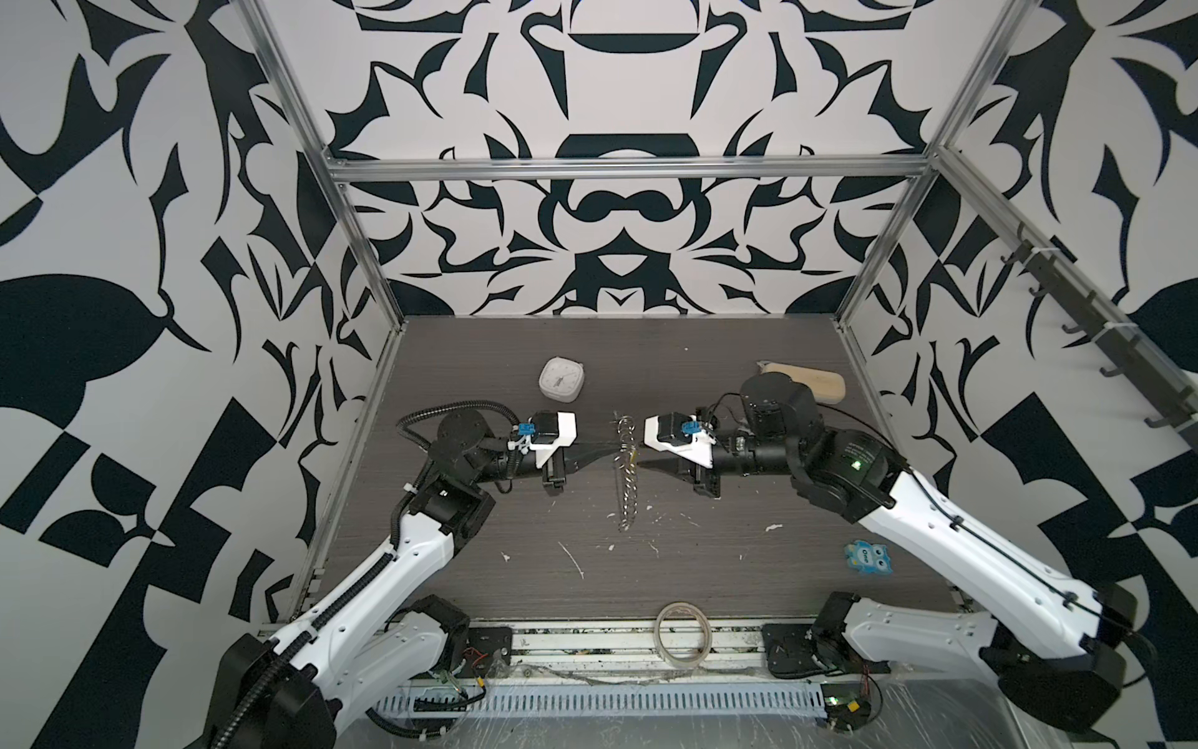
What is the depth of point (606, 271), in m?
1.16
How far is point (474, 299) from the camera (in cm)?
122.9
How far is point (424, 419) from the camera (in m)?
0.46
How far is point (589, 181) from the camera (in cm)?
99.2
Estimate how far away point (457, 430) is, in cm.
54.2
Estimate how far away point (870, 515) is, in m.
0.46
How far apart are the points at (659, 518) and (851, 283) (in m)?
0.78
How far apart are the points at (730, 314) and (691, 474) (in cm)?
79.5
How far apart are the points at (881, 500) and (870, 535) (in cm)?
5.5
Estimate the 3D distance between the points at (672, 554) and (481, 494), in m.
0.43
